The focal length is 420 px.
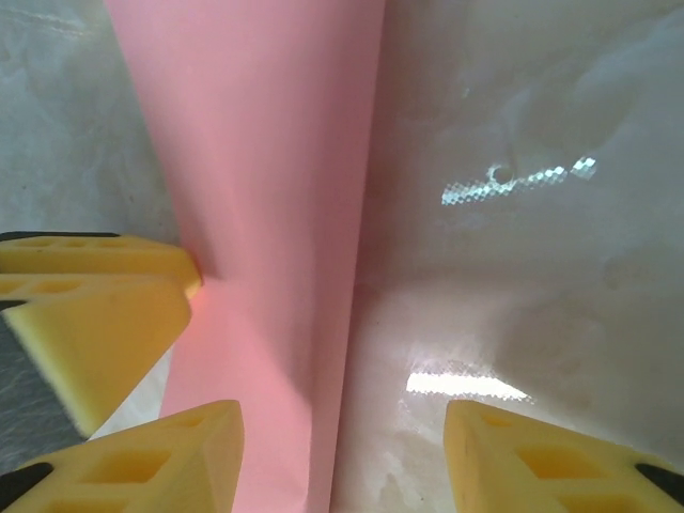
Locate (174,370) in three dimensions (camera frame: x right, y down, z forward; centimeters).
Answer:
(-7.2, 4.7, 18.1)

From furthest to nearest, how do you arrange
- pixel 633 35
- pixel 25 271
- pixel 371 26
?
pixel 25 271 → pixel 371 26 → pixel 633 35

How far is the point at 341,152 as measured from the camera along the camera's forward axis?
10.9 cm

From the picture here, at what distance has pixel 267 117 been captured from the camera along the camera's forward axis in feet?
0.392

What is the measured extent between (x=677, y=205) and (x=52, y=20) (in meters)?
0.215

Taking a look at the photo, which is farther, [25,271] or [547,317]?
[25,271]

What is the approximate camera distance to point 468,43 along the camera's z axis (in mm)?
87

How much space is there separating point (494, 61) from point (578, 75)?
16mm

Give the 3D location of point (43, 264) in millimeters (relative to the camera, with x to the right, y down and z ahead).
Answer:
(-87, 1, 122)

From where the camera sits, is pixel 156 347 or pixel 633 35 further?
pixel 156 347

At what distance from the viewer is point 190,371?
174 millimetres

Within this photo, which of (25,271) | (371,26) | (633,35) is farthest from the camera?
(25,271)

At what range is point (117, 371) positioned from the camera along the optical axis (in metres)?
0.096

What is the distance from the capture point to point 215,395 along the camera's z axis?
0.169 m

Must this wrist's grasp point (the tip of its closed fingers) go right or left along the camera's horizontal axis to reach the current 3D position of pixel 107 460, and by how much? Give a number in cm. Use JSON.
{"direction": "left", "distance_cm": 3.9}

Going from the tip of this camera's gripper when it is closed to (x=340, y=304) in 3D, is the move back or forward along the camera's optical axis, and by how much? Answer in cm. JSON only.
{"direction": "forward", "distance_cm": 2.9}

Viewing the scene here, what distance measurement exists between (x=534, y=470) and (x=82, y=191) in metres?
0.199

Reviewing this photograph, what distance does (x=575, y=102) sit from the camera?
0.079 meters

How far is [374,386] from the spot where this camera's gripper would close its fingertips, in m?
0.031

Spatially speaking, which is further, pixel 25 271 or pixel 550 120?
pixel 25 271

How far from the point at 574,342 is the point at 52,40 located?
0.702ft

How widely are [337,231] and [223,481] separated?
6.6cm

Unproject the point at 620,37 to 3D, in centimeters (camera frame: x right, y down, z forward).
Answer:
(4.9, -3.9, 7.3)

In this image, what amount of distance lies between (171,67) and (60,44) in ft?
0.229

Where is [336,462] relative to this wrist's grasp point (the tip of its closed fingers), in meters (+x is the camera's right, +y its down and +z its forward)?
(-0.003, 0.032, 0.047)

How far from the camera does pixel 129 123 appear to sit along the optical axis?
15.5 centimetres

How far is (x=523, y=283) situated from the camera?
0.304ft
